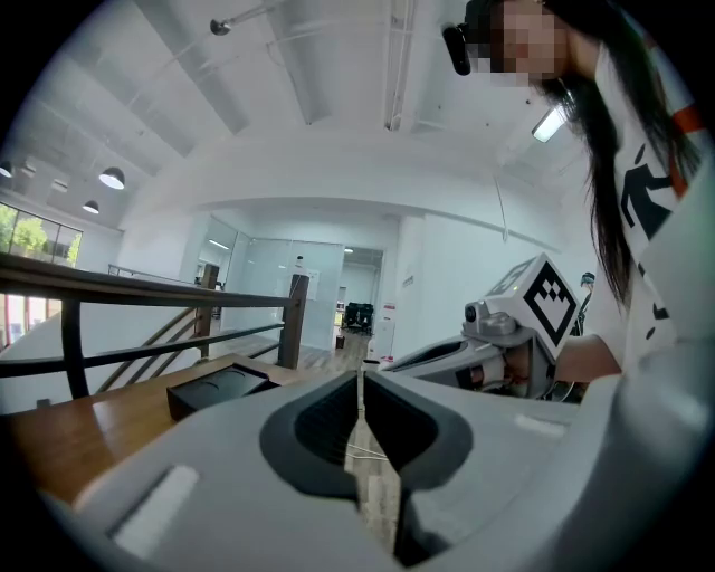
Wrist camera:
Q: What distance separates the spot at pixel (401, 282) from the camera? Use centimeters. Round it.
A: 267
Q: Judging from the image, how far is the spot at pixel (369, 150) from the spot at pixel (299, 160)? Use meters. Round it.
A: 0.87
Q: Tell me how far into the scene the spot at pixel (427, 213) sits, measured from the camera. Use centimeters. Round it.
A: 168
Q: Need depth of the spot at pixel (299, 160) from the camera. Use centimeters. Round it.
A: 177
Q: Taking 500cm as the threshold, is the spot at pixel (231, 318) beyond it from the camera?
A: no
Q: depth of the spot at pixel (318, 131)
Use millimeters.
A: 1823
